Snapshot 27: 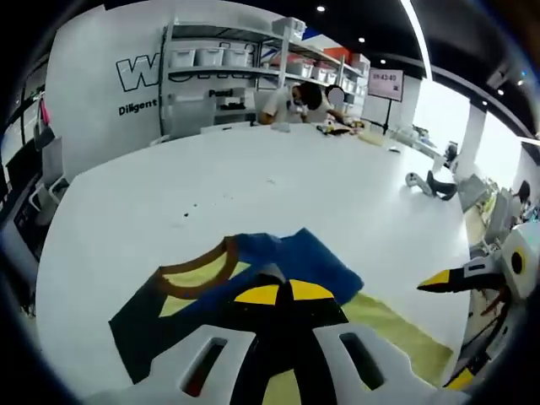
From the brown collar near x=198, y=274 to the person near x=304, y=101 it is 1.566 m.
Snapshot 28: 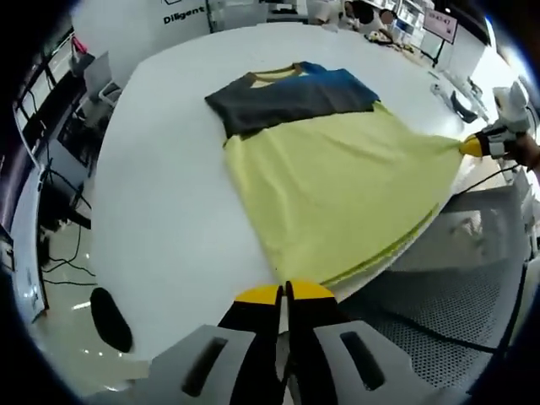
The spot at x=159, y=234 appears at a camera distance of 0.197 m.
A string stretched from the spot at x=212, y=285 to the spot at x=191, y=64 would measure 0.607 m.
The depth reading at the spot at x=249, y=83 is 0.310 m.
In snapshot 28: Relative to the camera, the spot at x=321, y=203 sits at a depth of 0.212 m.
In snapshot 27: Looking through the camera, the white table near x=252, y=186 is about 0.437 m away.
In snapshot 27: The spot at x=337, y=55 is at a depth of 2.877 m.
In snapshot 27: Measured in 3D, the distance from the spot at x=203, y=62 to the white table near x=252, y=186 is 1.860 m.
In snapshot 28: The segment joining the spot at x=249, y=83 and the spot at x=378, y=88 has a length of 0.341 m.
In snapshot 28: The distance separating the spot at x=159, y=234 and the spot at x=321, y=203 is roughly 0.210 m.
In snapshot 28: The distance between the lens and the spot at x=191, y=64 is 0.395 m.
